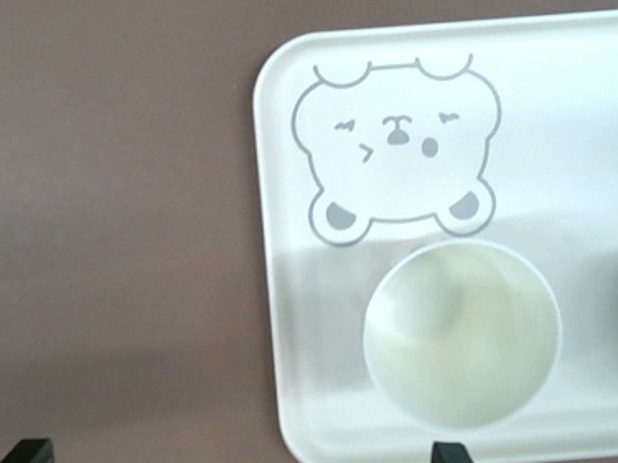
How far is the spot at pixel (203, 228) to the spot at pixel (378, 305)?
a: 9.7 cm
b: 18.6 cm
a
What's the distance to the spot at pixel (378, 305) from the camera position?
a: 19.2 cm
b: 32.6 cm
b
Depth estimate for the spot at pixel (554, 200), please.
a: 20.8 cm
b: 32.6 cm
b
For the log: distance between the spot at pixel (4, 323) and the spot at pixel (465, 275)?
a: 12.9 cm
b: 23.8 cm
c: 3.8 cm
d: 7.0 cm
b
How far is the spot at pixel (289, 343) from me, looking through this camera?
a: 19.5 cm
b: 32.5 cm
b
Calculate the distance from the spot at pixel (554, 200) to the spot at pixel (289, 343).
a: 156.5 cm
b: 33.1 cm
c: 72.0 cm
d: 15.2 cm
d
Looking at this photo, what's the depth of the spot at pixel (203, 228)?
a: 3.0 cm
b: 32.2 cm
c: 14.6 cm
d: 6.7 cm
b
Estimate the camera's range to the spot at pixel (465, 275).
a: 32.8 cm
b: 20.7 cm
c: 13.0 cm
d: 8.2 cm
a
